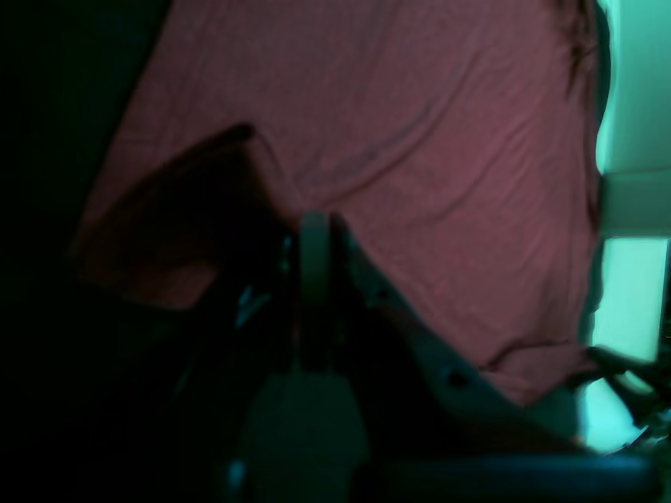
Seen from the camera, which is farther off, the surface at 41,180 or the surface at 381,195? surface at 381,195
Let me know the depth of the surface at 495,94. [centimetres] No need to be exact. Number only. 37
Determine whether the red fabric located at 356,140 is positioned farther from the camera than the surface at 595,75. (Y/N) N.
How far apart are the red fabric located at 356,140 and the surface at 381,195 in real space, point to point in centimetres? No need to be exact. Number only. 4
